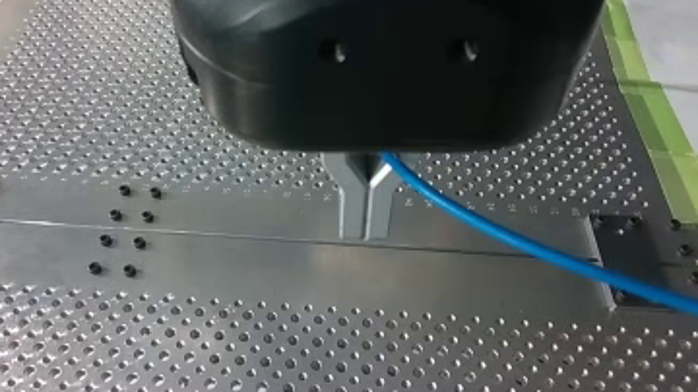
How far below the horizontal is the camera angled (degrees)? 49
